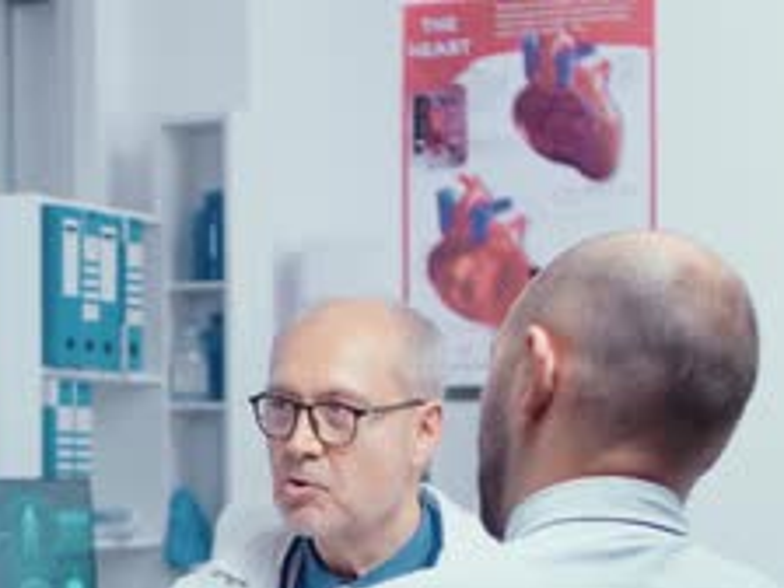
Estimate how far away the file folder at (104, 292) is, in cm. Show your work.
Opposite edges: (103, 213), (106, 370)
Physical size ~ 34.9 cm
Size in pixels = sqrt((106 - 103)**2 + (370 - 213)**2) = 157 px
Focal length ~ 2680 px
Depth = focal length * physical size / size in pixels = 2680 * 34.9 / 157 = 595.7 cm
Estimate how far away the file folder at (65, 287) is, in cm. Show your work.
Opposite edges: (62, 207), (62, 369)
Physical size ~ 34.8 cm
Size in pixels = 369 - 207 = 162 px
Depth = focal length * physical size / size in pixels = 2680 * 34.8 / 162 = 575.7 cm
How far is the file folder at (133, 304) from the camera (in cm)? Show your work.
Opposite edges: (134, 216), (134, 373)
Physical size ~ 35.9 cm
Size in pixels = 373 - 216 = 157 px
Depth = focal length * physical size / size in pixels = 2680 * 35.9 / 157 = 612.8 cm
